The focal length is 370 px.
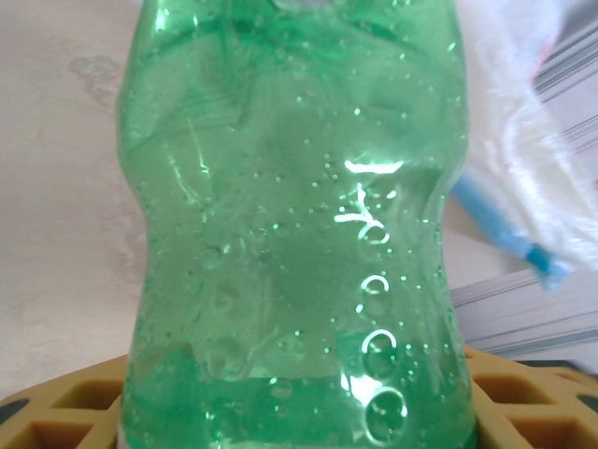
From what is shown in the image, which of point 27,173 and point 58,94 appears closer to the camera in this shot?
point 27,173

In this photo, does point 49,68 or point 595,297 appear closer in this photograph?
point 49,68

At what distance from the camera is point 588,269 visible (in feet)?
0.927

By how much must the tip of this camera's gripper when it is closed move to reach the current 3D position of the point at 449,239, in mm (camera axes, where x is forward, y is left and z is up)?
(198, -123, 20)

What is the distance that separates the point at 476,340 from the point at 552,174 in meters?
0.612

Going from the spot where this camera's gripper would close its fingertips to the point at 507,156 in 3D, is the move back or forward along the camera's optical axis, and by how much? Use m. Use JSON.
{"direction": "forward", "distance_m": 0.144}

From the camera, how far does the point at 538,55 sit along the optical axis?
0.293m

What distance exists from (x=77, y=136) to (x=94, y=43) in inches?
5.27

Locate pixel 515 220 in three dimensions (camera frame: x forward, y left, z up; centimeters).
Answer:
(25.2, -15.4, 0.1)

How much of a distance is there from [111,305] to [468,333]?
2.313 feet

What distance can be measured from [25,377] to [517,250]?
0.353 m

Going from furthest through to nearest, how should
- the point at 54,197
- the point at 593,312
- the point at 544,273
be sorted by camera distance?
the point at 593,312
the point at 54,197
the point at 544,273

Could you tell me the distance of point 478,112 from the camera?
0.242m

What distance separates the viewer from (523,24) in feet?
0.971

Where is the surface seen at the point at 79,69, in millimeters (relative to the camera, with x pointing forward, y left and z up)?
(373, 223, 158)

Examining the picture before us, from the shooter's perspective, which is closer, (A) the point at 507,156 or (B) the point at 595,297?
(A) the point at 507,156

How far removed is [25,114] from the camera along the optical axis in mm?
316

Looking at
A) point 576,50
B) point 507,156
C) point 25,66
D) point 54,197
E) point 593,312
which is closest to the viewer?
point 507,156

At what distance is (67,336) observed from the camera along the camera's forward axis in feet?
0.876

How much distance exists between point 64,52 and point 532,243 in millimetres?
462

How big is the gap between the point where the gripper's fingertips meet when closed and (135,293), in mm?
262

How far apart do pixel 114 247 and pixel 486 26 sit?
339 millimetres

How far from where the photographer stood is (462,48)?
25.3 centimetres

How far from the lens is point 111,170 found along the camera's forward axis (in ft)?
1.145

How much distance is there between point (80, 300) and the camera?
0.283 m

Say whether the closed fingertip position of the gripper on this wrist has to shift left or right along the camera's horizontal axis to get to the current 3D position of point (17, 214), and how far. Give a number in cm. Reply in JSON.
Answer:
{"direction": "left", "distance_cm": 21.6}

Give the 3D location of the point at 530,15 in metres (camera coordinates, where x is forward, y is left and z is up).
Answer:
(0.296, -0.193, 0.170)
